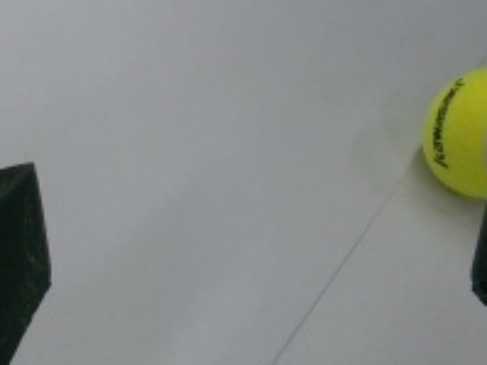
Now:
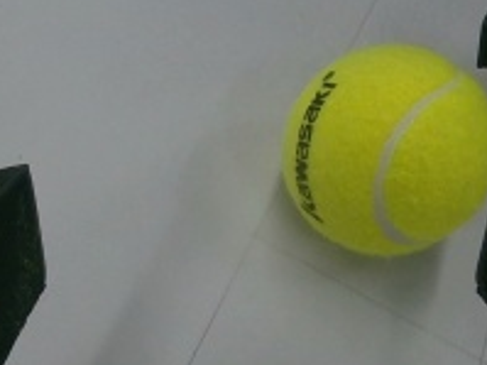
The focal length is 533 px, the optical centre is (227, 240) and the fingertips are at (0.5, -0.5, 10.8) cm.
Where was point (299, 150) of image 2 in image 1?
[437, 122]
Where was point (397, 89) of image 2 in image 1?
out of view
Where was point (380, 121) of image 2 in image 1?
out of view
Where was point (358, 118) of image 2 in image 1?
[476, 98]
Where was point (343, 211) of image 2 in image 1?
[463, 157]
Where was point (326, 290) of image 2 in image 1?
[444, 221]
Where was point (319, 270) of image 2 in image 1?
[441, 209]
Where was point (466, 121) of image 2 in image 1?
out of view
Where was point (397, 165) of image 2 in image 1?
out of view
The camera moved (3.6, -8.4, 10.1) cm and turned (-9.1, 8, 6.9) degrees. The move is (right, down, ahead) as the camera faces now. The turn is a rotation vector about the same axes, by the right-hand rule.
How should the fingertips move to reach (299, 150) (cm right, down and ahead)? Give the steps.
Same point in image 1: (437, 122)
Lens distortion: small
With the camera's turn undone = (437, 122) rotated by (9.1, -8, -6.9) degrees = (343, 16)
Parallax in y = 16 − 150 = -134 px
Pixels from centre = 16 − 240 = -224 px
Depth = (focal length × move down − pixels from centre × move ahead) ÷ parallax = (533 × (-8.4) − (-224) × 10.1) ÷ (-134) = (-4477.2 − (-2262.4)) ÷ (-134) = -2214.8 ÷ (-134) = 16.5 cm
Right of the camera = (x − centre x) × depth ÷ focal length = (299 − 227) × 16.5 ÷ 533 = 2.2 cm
Down from the camera = (y − centre y) × depth ÷ focal length = (150 − 240) × 16.5 ÷ 533 = -2.8 cm
From the fingertips = (right, down, depth) − fingertips = (2.2, -2.8, 16.5) − (0.5, -0.5, 10.8) = (1.7, -2.3, 5.7) cm
If I closed now, would that point be between the fingertips? no
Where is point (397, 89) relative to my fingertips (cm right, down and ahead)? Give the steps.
Same point in image 1: out of view, so can't triangulate
Depth by eye ≈ 14.6 cm
Right of the camera = (x − centre x) × depth ÷ focal length = (397 − 227) × 14.6 ÷ 533 = 4.7 cm
Down from the camera = (y − centre y) × depth ÷ focal length = (89 − 240) × 14.6 ÷ 533 = -4.1 cm
From the fingertips = (right, down, depth) − fingertips = (4.7, -4.1, 14.6) − (0.5, -0.5, 10.8) = (4.2, -3.6, 3.8) cm
If I closed now, would that point be between the fingertips? no
